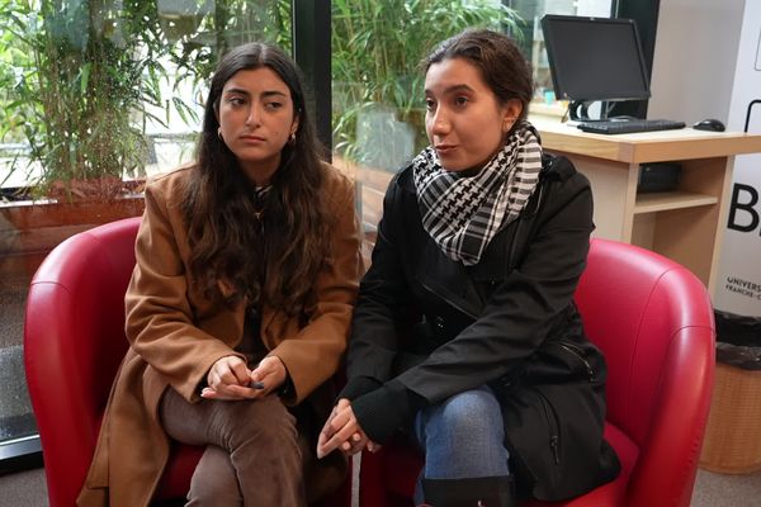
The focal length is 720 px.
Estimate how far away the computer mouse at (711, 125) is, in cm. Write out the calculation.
Edge pixels: (692, 125), (725, 127)
True span ≈ 11.3 cm
Span in the image = √((725 - 692)² + (127 - 125)²) = 33 px
Distance from the camera = focal length · true span / span in the image = 720 · 11.3 / 33 = 246.5 cm
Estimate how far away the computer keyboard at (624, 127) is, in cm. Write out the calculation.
Edge pixels: (578, 128), (682, 122)
True span ≈ 33.4 cm
Span in the image = √((682 - 578)² + (128 - 122)²) = 104 px
Distance from the camera = focal length · true span / span in the image = 720 · 33.4 / 104 = 231.2 cm
